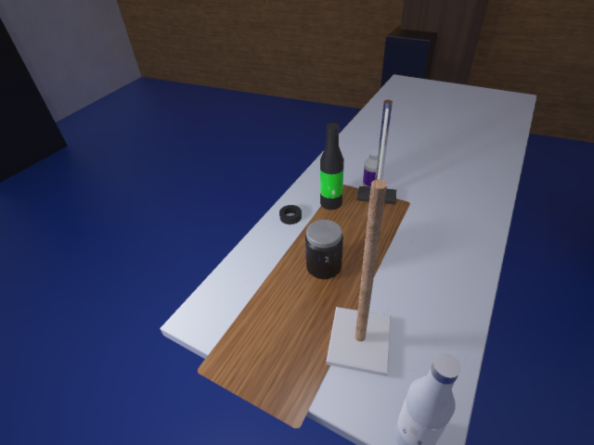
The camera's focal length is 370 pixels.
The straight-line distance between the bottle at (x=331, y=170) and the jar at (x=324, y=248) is 24.2 centimetres.
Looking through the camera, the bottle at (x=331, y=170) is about 91.2 centimetres away.
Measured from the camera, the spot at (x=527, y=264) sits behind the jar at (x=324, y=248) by 106.3 centimetres.
